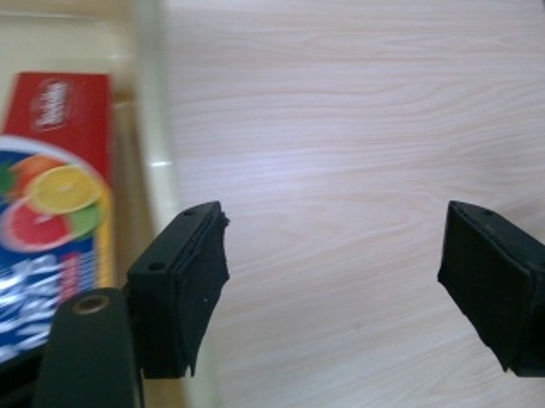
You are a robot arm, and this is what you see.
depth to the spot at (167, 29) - 0.316 meters
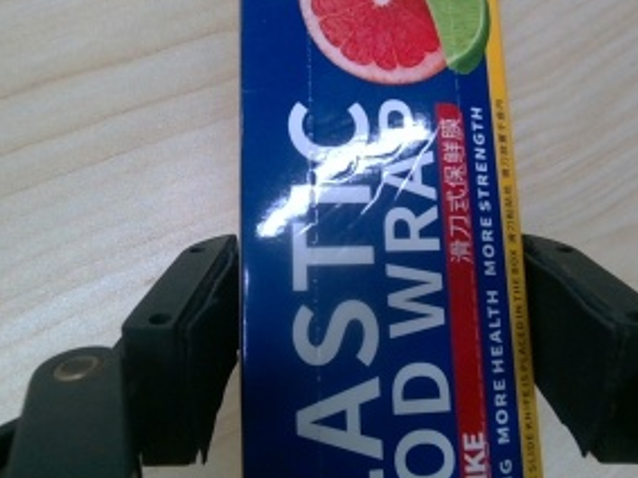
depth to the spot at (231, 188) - 0.135 meters
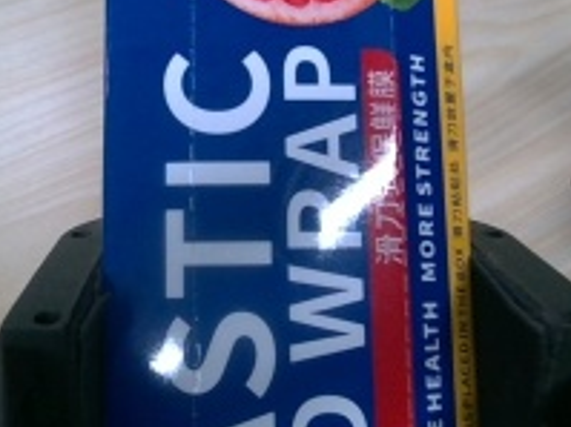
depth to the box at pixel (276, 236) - 0.087 meters
